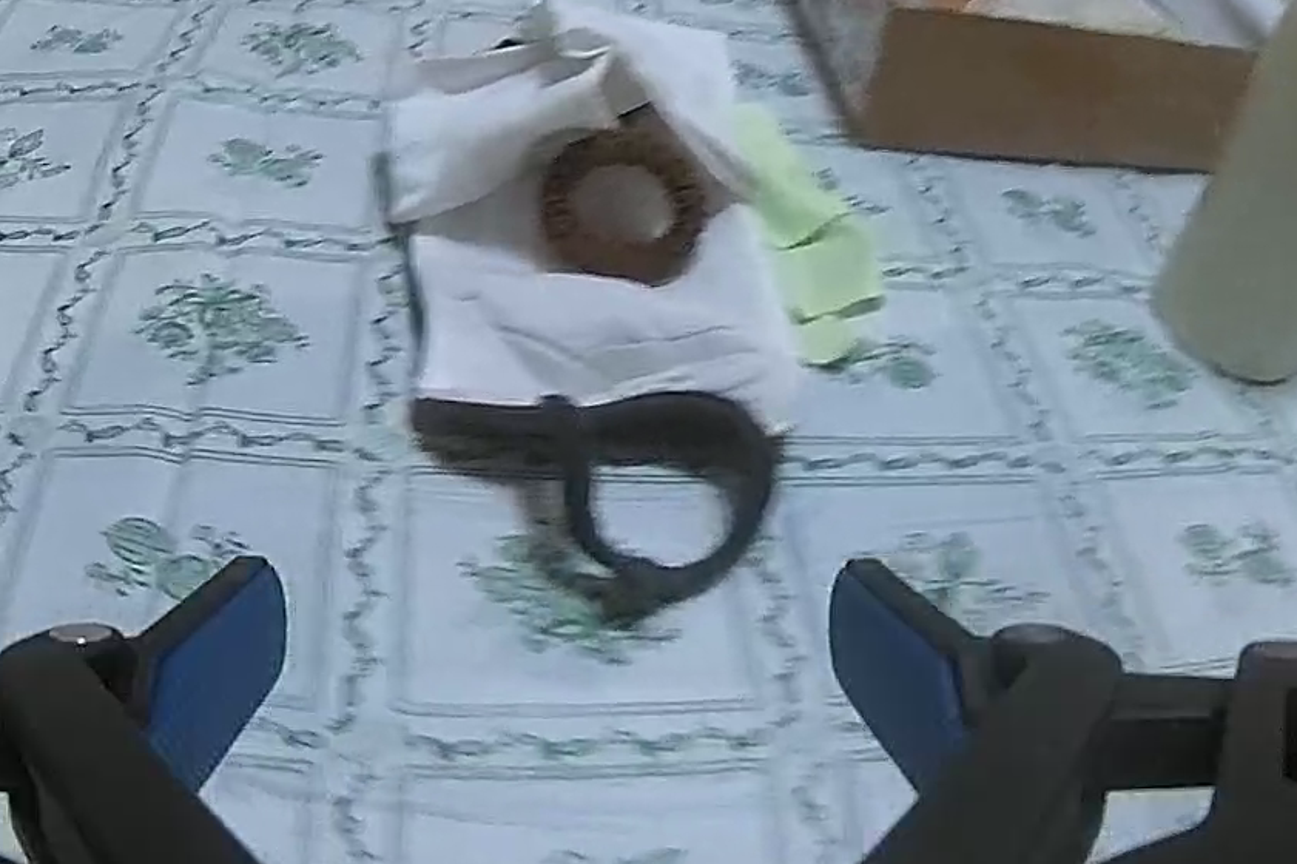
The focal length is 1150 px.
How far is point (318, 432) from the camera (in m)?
0.301
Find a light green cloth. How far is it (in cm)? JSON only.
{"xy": [819, 244], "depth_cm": 38.7}
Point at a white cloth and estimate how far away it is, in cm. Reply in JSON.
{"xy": [518, 327], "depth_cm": 31.6}
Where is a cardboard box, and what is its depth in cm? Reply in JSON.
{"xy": [921, 76], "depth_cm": 42.2}
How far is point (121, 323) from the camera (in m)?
0.324
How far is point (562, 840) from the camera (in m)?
0.223
